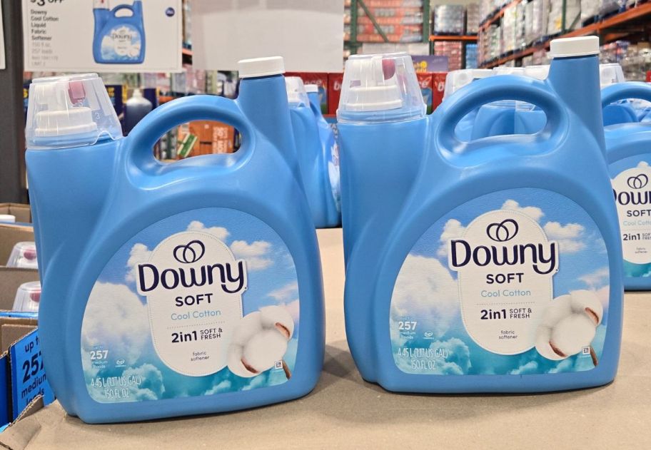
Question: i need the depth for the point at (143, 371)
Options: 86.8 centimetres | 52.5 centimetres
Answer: 86.8 centimetres

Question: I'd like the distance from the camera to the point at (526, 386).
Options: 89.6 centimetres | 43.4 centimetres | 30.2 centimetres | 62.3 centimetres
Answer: 89.6 centimetres

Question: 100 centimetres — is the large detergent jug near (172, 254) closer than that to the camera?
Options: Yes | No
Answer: Yes

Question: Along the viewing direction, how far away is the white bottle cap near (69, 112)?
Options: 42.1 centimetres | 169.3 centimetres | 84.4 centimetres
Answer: 84.4 centimetres

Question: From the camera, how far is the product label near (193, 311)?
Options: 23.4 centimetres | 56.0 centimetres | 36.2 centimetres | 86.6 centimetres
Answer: 86.6 centimetres

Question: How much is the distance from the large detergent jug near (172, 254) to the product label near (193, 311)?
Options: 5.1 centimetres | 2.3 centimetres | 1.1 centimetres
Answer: 5.1 centimetres

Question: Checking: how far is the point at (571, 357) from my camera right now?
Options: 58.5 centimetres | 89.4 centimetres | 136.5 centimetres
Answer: 89.4 centimetres

